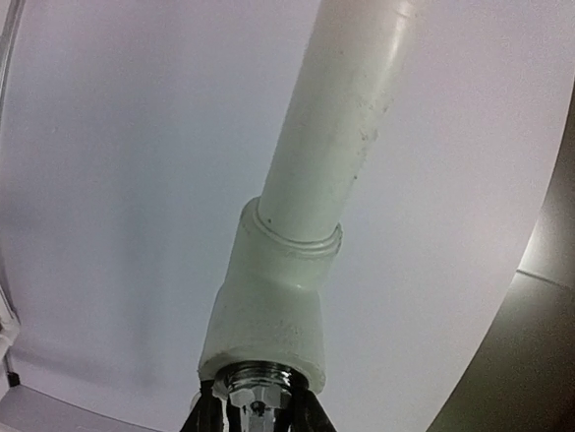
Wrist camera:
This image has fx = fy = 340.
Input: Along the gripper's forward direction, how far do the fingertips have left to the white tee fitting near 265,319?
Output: 1.2 cm
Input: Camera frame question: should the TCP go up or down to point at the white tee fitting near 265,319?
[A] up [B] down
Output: A
